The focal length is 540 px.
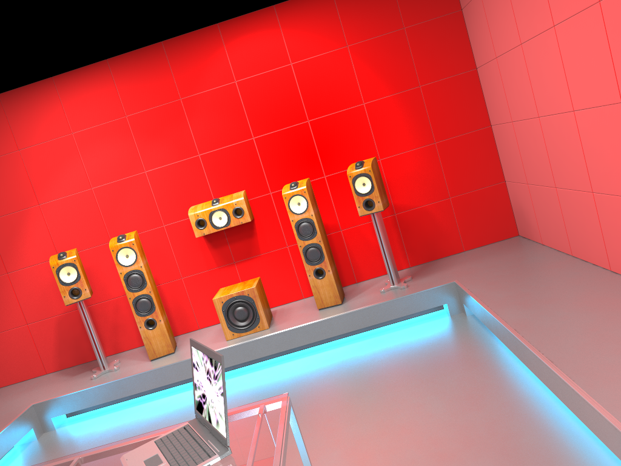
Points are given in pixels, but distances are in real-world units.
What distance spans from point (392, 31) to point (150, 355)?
11.0 feet

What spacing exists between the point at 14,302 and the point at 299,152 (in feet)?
9.61

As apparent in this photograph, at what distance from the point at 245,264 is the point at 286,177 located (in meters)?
0.87

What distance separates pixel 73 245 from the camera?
15.8ft

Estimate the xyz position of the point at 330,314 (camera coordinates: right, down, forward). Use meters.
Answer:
(0.16, 0.63, 4.17)

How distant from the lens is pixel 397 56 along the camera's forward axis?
457 cm

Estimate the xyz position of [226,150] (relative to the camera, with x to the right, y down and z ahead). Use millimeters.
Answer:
(-733, -722, 4693)

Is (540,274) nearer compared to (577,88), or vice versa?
(577,88)

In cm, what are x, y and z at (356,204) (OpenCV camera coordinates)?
(37, -23, 423)

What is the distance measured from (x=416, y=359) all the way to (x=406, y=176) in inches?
70.8

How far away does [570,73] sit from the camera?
3064 millimetres

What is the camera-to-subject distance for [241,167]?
471 cm

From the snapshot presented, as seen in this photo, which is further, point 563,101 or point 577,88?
point 563,101

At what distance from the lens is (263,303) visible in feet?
14.3

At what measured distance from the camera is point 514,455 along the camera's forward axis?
2268mm

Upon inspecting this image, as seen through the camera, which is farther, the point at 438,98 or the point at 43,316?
the point at 43,316

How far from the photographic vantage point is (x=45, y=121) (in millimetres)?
4672

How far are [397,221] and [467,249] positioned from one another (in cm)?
68

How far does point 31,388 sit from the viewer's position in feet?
15.3

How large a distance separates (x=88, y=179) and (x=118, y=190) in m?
0.27

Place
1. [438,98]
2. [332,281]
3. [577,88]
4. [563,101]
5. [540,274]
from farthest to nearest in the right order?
[438,98], [332,281], [540,274], [563,101], [577,88]

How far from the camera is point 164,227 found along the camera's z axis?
479 centimetres

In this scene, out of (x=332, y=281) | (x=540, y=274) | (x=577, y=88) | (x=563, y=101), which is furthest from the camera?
(x=332, y=281)
